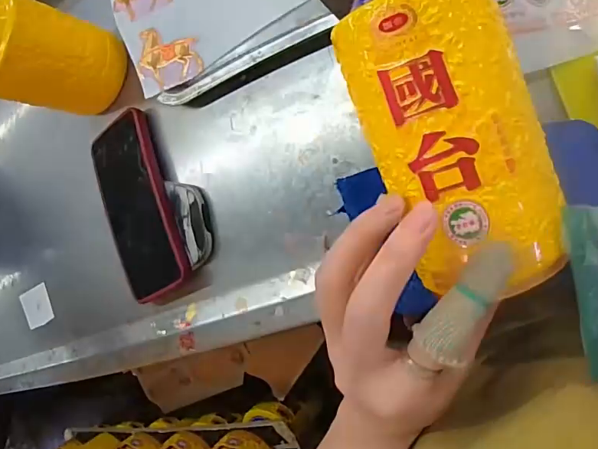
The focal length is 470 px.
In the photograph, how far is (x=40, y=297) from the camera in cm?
53.5

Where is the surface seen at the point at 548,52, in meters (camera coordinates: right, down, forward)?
(0.160, -0.115, 0.264)

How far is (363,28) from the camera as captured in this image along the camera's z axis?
199 millimetres

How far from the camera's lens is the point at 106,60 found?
410mm

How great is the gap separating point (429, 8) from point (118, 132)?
33.9 centimetres

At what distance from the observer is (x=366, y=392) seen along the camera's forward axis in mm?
213

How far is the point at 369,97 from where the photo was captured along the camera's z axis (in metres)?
0.210

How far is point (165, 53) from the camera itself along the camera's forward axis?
15.75 inches

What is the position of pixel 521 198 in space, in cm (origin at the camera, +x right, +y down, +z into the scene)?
(9.8, -1.1, 19.2)

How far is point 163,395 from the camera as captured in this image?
764mm

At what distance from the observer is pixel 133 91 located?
44.2cm

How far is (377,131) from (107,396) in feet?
3.758

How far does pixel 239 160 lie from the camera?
0.389 metres

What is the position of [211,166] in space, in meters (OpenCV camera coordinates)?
(-0.077, -0.048, 0.404)
